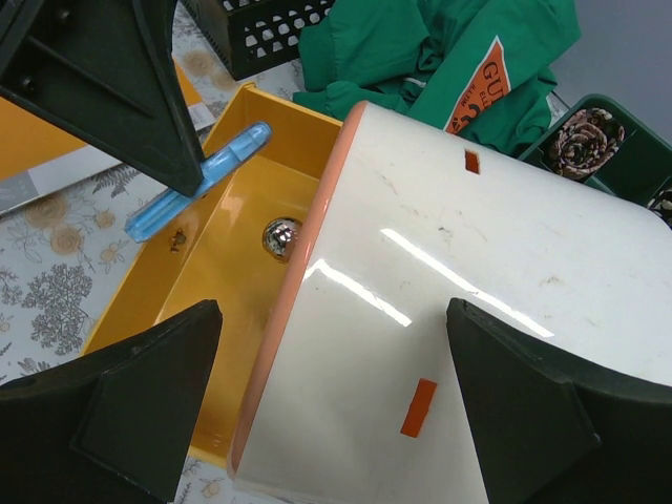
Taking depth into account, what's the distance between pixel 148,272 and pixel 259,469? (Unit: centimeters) Around 14.0 cm.
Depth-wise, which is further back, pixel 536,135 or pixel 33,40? Pixel 536,135.
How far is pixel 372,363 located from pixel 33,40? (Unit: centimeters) Around 17.2 cm.
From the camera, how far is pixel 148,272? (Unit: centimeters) Around 24.9 cm.
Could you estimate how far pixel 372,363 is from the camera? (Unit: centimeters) Around 15.2 cm.
